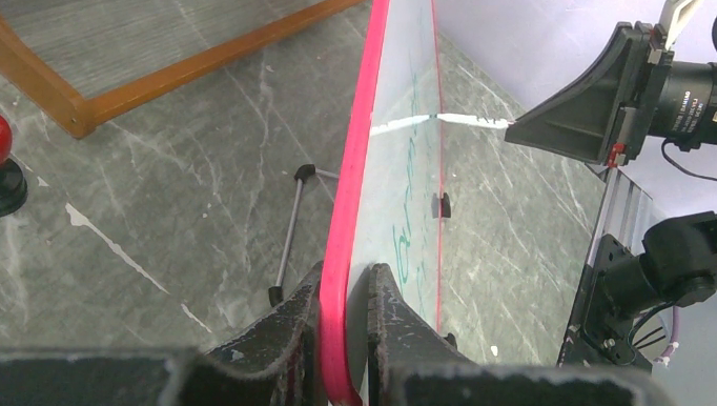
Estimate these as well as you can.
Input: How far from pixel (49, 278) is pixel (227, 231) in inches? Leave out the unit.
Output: 5.0
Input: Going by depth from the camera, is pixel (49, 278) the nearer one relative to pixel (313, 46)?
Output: yes
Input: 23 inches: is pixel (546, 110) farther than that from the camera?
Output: no
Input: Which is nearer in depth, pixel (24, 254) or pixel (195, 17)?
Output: pixel (24, 254)
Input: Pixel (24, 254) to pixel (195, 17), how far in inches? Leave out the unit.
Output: 12.1
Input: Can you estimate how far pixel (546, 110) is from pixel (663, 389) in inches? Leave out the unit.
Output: 15.8
